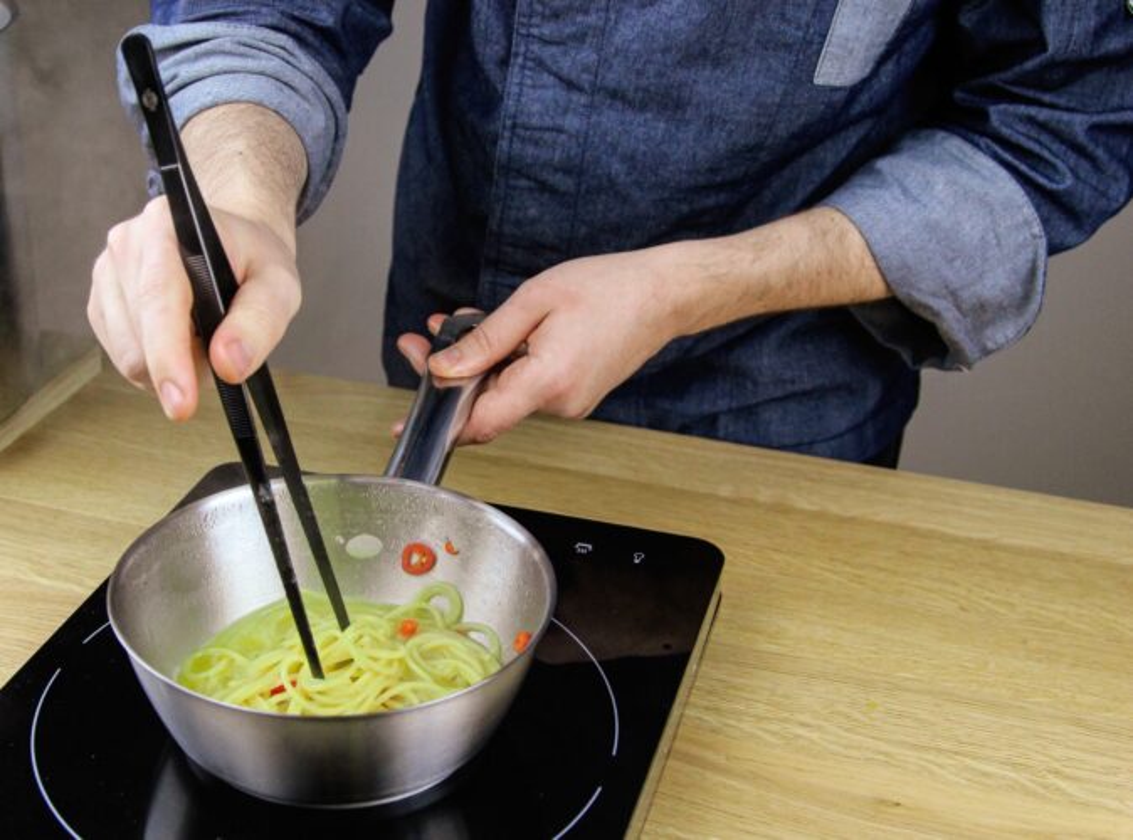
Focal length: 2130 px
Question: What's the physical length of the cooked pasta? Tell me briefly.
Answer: It's about 14.7 centimetres long.

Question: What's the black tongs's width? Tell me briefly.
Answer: Roughly 2.5 centimetres.

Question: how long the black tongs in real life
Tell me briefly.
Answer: Roughly 27.0 centimetres.

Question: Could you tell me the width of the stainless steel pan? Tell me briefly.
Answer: Approximately 18.7 centimetres.

